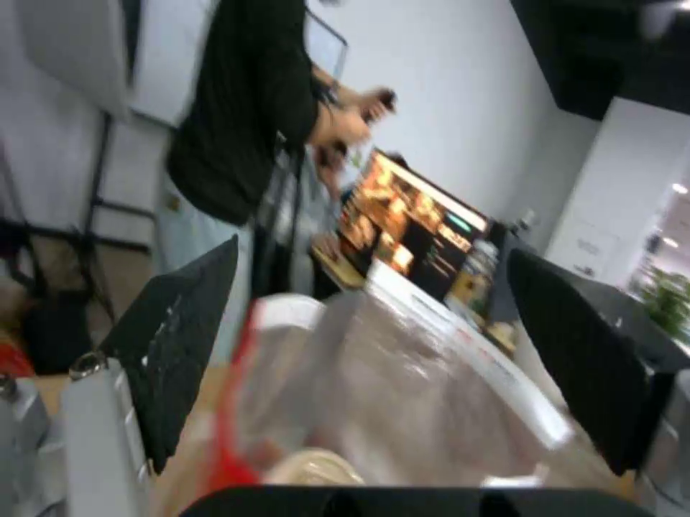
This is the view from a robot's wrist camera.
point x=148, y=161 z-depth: 257.6 centimeters
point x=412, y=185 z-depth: 155.7 centimeters
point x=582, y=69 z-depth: 462.5 centimeters
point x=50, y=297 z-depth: 177.9 centimeters
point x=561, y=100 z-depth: 481.3 centimeters
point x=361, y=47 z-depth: 307.1 centimeters
